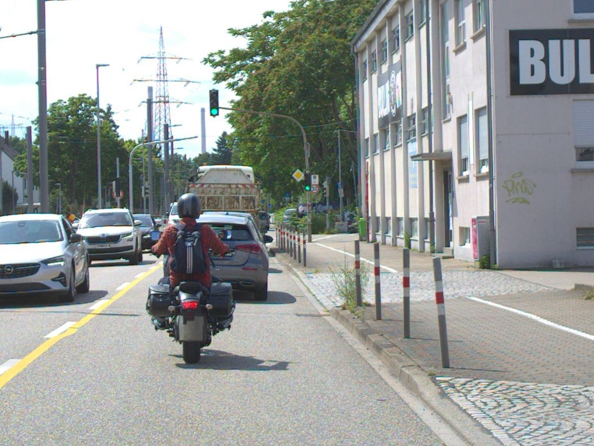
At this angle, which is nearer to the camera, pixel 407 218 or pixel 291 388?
pixel 291 388

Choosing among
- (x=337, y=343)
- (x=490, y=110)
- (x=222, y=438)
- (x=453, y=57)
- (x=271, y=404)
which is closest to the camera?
(x=222, y=438)

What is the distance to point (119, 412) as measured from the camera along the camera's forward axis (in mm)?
12355

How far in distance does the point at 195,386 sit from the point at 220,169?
49908 mm

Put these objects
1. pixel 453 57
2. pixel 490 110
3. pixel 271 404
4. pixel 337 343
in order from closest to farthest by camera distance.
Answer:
1. pixel 271 404
2. pixel 337 343
3. pixel 490 110
4. pixel 453 57

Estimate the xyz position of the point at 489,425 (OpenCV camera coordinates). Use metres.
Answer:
(1.30, 1.36, 11.77)

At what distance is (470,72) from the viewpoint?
44.1m

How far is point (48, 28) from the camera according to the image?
57.5 m

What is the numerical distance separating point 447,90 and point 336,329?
26249 mm

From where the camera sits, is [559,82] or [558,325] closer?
[558,325]

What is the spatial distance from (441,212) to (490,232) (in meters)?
13.2

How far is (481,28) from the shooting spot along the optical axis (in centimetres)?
4288

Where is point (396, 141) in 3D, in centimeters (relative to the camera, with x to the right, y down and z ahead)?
(372, -300, 6452)

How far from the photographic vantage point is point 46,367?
1561 cm

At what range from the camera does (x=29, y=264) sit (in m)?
27.7

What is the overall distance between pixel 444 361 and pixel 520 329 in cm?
382

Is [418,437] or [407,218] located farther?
[407,218]

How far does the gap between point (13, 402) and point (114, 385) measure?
58.8 inches

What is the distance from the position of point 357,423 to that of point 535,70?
86.1 ft

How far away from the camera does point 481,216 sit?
42457 millimetres

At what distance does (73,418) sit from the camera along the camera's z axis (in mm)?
11889

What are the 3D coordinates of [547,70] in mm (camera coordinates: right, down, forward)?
(5378, -3260, 37469)

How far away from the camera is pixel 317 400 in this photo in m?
13.4
